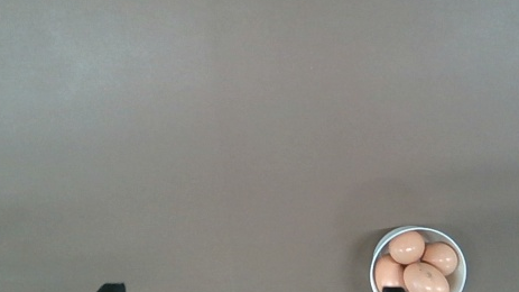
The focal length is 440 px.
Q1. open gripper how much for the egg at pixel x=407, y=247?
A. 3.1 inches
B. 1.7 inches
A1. B

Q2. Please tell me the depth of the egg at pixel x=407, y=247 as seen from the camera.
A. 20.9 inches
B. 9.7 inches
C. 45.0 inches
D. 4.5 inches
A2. A

